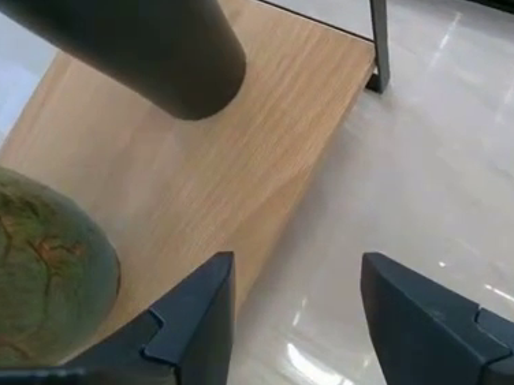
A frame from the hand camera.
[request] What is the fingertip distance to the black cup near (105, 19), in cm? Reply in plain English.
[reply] The distance separating the black cup near (105, 19) from the fingertips is 11.7cm.
